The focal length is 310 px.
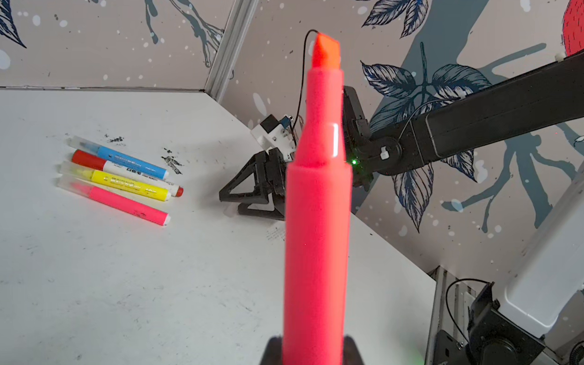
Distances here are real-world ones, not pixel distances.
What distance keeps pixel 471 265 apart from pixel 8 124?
837mm

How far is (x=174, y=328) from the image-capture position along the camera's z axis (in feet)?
1.094

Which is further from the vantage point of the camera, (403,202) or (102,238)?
(403,202)

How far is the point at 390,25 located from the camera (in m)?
0.634

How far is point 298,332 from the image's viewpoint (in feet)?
0.225

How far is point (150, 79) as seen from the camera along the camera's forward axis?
0.735 metres

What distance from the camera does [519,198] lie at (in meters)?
0.593

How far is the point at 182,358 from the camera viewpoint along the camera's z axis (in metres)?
0.315

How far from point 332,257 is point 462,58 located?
65.5cm

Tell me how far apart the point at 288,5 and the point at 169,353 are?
706mm

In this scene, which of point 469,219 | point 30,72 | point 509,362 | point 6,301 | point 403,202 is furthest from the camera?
point 403,202

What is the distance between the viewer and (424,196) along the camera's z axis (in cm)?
68.3

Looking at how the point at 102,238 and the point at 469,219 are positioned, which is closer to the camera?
the point at 102,238

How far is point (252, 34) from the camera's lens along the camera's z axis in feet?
2.661

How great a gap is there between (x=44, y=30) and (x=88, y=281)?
430 millimetres

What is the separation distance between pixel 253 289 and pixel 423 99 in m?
0.487

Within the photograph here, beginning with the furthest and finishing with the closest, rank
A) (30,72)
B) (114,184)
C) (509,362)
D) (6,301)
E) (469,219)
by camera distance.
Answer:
(469,219)
(30,72)
(114,184)
(509,362)
(6,301)

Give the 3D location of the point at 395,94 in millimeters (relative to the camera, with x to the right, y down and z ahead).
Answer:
(226, -178, 663)

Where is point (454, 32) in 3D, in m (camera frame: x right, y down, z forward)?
(0.315, -0.271, 0.580)

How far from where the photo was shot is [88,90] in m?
0.634

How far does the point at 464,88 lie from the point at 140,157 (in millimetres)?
600

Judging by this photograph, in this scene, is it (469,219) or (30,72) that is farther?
(469,219)

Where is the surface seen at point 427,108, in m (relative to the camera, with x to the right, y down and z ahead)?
(0.285, -0.145, 0.637)
